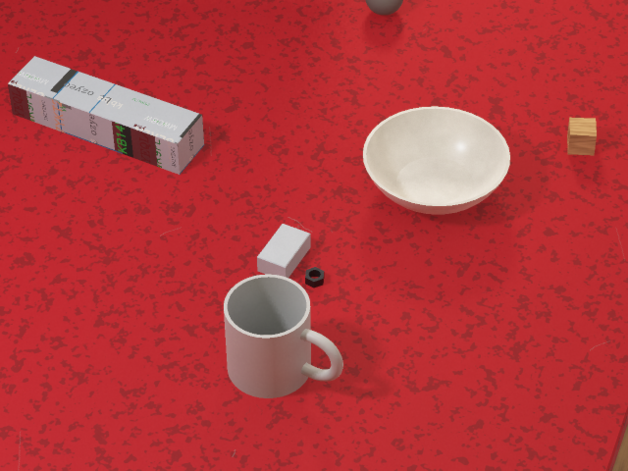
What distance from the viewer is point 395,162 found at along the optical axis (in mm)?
1754

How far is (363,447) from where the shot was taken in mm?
1527

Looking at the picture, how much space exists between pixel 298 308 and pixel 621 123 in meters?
0.423

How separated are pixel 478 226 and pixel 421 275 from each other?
8.2cm

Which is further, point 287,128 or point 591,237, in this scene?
point 287,128

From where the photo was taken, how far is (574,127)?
5.787 feet

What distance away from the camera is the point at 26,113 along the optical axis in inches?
71.17

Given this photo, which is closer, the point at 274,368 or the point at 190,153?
the point at 274,368

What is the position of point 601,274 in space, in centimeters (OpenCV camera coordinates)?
(25.5, 3.4, 166.3)

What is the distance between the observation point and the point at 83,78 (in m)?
1.795

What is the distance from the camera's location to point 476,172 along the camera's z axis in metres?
1.746

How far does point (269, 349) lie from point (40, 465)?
8.14 inches

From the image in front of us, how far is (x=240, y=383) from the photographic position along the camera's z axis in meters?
1.564

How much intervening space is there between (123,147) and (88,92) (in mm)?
63

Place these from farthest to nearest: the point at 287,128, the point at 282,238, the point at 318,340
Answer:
the point at 287,128
the point at 282,238
the point at 318,340

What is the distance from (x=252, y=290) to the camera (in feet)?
5.142

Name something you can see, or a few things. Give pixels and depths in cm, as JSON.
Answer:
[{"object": "mug", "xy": [278, 353], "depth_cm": 152.7}]

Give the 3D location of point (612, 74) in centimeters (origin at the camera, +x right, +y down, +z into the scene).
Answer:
(29.5, -15.9, 185.6)
